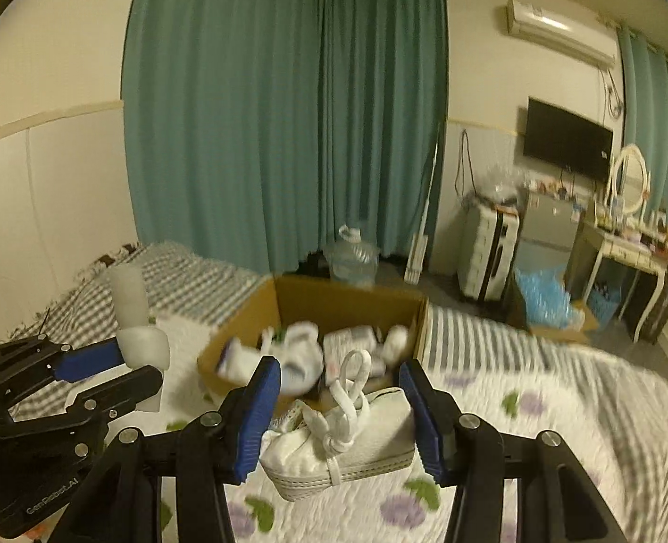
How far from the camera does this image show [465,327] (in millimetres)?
436

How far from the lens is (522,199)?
139.6 cm

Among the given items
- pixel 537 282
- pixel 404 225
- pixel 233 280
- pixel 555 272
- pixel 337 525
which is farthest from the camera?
pixel 404 225

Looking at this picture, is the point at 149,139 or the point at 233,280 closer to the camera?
the point at 233,280

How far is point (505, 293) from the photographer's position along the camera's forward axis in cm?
156.4

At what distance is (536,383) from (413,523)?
0.264 metres

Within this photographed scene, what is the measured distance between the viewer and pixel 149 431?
0.274 meters

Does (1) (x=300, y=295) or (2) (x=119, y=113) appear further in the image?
(2) (x=119, y=113)

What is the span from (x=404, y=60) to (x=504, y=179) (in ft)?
3.521

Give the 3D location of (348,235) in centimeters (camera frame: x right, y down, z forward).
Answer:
(8.0, -19.3, 156.3)

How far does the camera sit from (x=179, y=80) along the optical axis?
825mm

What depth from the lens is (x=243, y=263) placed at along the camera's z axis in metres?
1.503

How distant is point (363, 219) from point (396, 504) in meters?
2.102

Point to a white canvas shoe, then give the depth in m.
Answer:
[341, 444], 0.082 m

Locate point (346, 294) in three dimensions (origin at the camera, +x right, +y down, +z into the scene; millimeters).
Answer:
(14, 26, 329)

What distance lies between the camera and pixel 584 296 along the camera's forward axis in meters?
1.369

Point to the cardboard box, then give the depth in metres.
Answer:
(341, 302), 0.335 metres

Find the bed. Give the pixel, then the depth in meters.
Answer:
(553, 397), 0.287 meters

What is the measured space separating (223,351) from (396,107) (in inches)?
77.95

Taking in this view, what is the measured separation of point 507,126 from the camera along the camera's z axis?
1.515 metres
